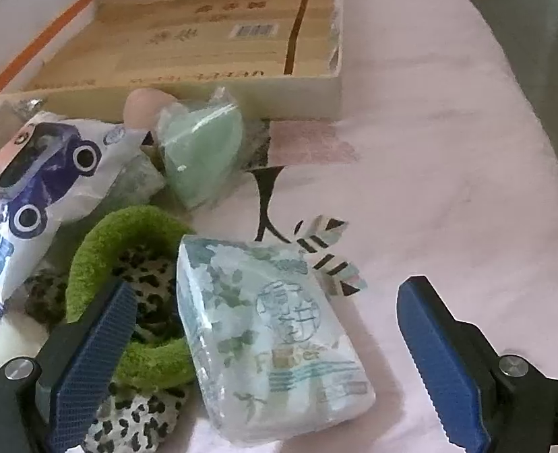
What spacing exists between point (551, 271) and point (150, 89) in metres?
0.247

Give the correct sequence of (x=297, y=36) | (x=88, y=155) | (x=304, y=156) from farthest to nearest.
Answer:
(x=297, y=36)
(x=304, y=156)
(x=88, y=155)

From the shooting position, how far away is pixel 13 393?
0.066 meters

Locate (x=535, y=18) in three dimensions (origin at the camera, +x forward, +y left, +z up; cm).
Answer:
(138.3, -112.7, 85.5)

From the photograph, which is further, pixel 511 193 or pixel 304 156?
pixel 304 156

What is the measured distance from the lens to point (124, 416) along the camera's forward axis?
144 mm

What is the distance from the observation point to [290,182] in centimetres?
22.6

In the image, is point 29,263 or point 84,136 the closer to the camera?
point 29,263

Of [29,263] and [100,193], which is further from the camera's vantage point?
[100,193]

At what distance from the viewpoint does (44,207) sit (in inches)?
6.05

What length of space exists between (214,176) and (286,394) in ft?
0.408

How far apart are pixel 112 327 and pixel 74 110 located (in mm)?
233

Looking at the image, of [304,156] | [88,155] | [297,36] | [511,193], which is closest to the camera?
[88,155]

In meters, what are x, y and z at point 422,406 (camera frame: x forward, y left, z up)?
(0.144, -0.055, -0.071)

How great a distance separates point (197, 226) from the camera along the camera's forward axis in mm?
214

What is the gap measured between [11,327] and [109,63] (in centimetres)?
26.0

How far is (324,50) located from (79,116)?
0.635 feet

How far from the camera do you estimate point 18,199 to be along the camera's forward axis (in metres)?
0.151

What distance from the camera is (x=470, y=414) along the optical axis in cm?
6.8

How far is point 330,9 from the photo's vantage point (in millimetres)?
346

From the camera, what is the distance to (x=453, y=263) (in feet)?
0.600

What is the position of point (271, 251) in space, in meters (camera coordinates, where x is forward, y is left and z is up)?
(0.168, 0.003, -0.010)

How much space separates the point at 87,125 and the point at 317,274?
130mm
